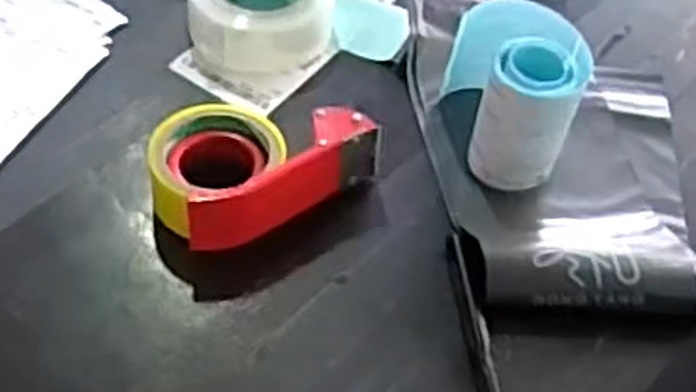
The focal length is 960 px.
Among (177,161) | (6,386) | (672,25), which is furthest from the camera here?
(672,25)

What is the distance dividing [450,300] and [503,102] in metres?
0.15

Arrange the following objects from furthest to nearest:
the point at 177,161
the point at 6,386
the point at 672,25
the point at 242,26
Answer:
the point at 672,25
the point at 242,26
the point at 177,161
the point at 6,386

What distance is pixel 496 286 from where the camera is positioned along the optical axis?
0.66 metres

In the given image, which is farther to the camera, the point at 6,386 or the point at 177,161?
the point at 177,161

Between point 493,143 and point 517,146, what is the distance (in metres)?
0.02

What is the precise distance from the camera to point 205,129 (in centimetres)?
70.3

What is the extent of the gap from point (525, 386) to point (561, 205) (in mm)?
163

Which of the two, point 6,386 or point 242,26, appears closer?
point 6,386

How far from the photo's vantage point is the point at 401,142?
2.560ft

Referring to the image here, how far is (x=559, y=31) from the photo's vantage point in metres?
0.72

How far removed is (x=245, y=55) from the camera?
803mm

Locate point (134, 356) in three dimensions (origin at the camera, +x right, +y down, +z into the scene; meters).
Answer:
(-0.140, 0.104, 0.621)

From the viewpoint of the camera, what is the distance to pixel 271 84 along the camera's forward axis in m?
0.80

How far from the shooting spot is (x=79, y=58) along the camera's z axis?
2.636ft

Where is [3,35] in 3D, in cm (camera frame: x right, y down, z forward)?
(-29.8, -13.9, 81.7)

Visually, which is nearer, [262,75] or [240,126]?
[240,126]

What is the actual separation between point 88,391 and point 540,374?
0.990 ft

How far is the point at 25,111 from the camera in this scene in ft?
2.50

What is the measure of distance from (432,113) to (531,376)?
0.24 metres

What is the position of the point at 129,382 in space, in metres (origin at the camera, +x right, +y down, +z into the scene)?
(-0.140, 0.119, 0.608)

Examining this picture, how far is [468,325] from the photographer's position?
66.3 cm

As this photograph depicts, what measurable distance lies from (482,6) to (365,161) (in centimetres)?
14.9
